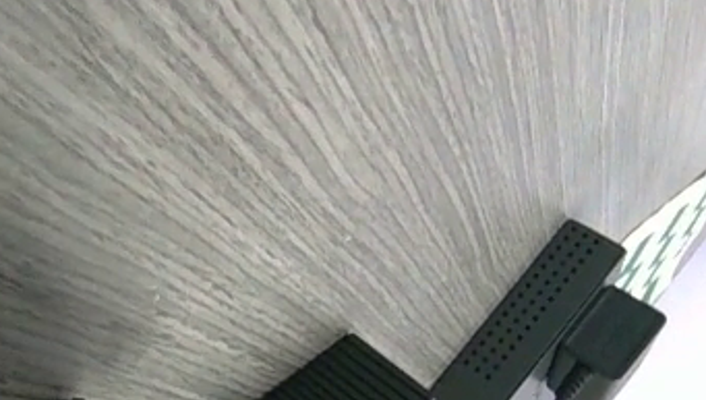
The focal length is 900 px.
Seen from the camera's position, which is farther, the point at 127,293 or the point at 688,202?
the point at 688,202

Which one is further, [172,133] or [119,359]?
[119,359]

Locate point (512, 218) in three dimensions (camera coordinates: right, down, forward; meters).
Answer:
(0.050, 0.007, 0.315)

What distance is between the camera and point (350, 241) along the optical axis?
206mm

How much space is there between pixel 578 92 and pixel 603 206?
0.15 m

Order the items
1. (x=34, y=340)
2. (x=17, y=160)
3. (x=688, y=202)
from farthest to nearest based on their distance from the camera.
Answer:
(x=688, y=202) → (x=34, y=340) → (x=17, y=160)

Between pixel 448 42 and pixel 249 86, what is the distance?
0.213 ft

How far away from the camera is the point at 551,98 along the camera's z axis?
0.28 metres

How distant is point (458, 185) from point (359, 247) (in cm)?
4.7

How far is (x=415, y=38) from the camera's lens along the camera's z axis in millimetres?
177

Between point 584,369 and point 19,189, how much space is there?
305mm

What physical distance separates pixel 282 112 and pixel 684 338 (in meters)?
0.94

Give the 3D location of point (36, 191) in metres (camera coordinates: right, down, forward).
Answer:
(-0.040, -0.001, 0.108)

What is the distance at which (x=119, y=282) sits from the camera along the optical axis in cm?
13.4

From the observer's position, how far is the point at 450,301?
1.011 feet

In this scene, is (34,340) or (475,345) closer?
(34,340)

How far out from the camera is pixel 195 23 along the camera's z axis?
11.9 centimetres

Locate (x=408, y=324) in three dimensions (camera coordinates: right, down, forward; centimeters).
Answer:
(1.6, 3.8, 28.3)

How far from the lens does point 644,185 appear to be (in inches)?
19.31

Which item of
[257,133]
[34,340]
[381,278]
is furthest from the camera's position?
[381,278]

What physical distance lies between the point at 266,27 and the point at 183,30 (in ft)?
0.06

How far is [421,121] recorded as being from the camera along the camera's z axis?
0.662 feet

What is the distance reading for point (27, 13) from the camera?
0.304 feet
